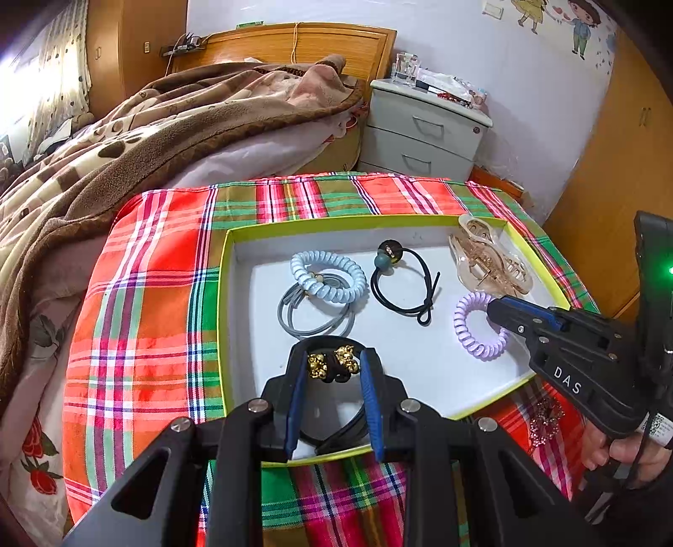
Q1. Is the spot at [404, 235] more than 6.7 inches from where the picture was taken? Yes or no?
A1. yes

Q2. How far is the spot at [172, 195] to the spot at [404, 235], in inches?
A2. 9.3 inches

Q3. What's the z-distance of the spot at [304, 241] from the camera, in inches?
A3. 7.6 inches

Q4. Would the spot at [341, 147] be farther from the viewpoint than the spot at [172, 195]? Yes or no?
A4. yes

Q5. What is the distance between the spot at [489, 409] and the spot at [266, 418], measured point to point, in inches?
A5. 5.9 inches

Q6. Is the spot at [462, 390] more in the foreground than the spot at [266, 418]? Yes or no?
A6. no

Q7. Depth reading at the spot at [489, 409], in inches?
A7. 5.5 inches

